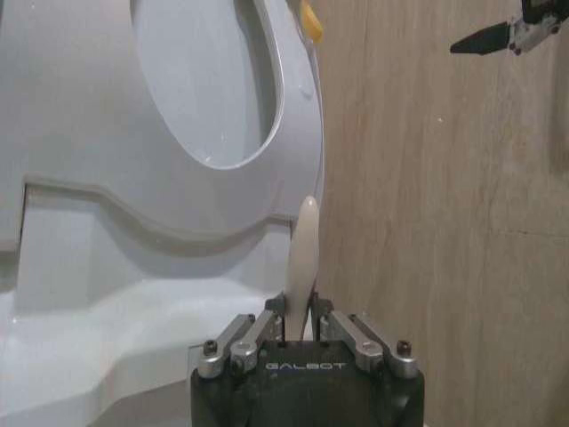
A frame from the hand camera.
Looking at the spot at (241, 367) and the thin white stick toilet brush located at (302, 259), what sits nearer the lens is the spot at (241, 367).
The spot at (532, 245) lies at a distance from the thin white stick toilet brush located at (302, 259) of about 0.545 metres.
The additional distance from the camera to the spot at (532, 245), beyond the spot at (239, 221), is 0.140 metres.
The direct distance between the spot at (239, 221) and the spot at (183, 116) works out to 0.132 metres.
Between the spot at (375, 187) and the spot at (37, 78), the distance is 0.671 metres.
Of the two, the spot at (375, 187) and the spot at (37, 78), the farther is the spot at (375, 187).
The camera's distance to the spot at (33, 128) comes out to 0.243 metres.
